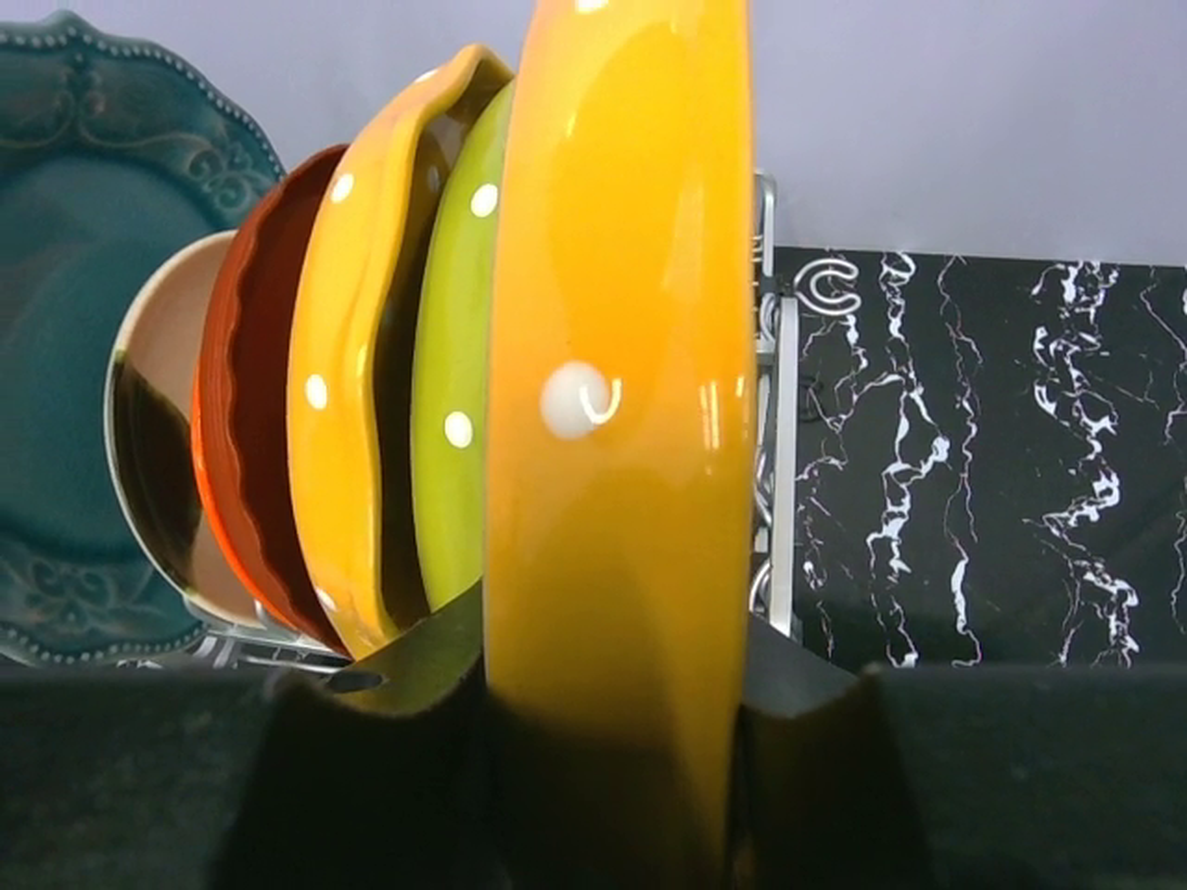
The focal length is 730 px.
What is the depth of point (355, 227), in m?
0.145
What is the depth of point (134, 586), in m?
0.243
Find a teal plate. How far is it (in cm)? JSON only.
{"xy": [130, 162], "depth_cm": 23.8}
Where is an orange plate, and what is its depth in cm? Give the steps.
Pixel: (620, 421)
Edge pixels: (488, 439), (753, 444)
Size in pixels = √((753 − 488)² + (444 − 439)²) = 265 px
Actual size ≈ 2.5 cm
Distance = focal length × actual size ÷ size in pixels = 730 × 2.5 ÷ 265 = 6.9 cm
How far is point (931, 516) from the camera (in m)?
0.480
